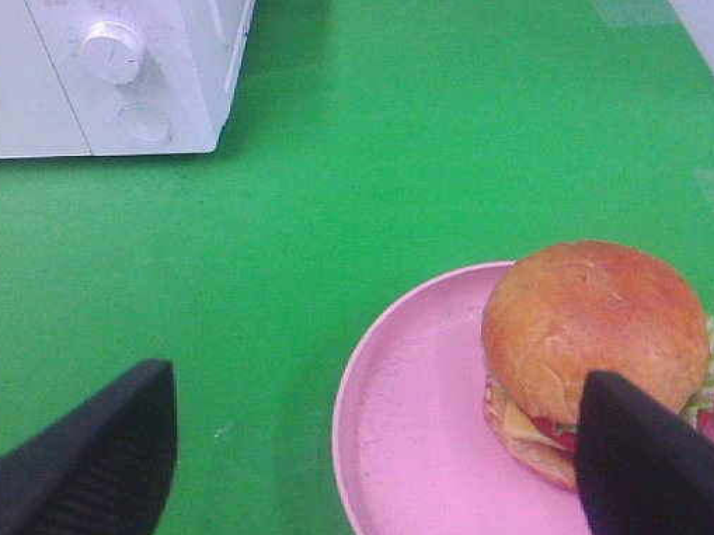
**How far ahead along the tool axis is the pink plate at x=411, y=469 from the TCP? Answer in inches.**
7.6 in

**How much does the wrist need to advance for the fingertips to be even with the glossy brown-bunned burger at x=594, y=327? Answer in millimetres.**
166 mm

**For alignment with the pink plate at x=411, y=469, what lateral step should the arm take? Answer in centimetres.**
Right 1.8 cm

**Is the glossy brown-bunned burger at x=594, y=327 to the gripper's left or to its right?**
Right

